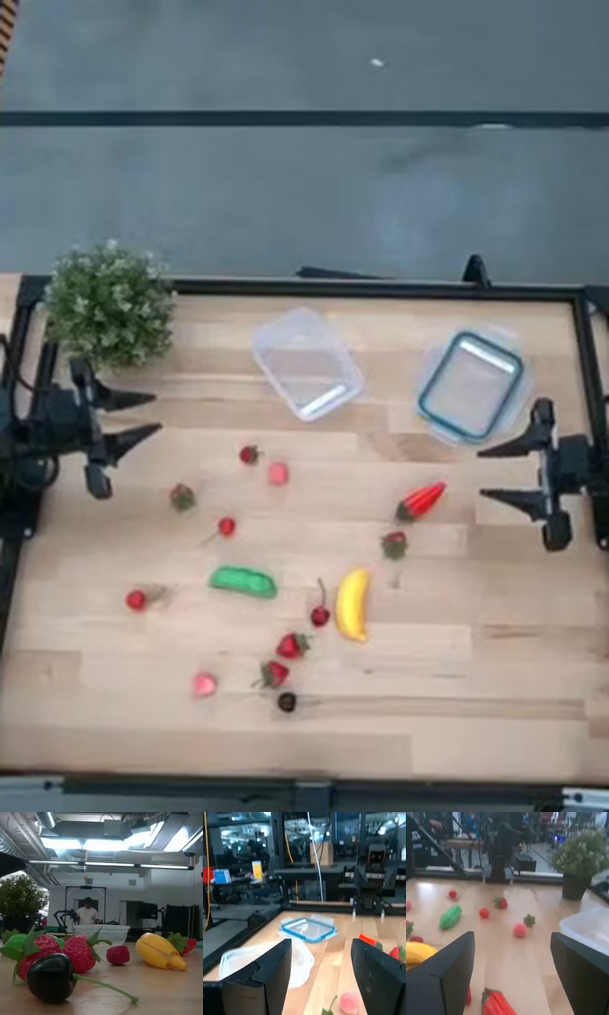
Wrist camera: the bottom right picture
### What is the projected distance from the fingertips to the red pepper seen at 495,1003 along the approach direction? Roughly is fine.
0.07 metres

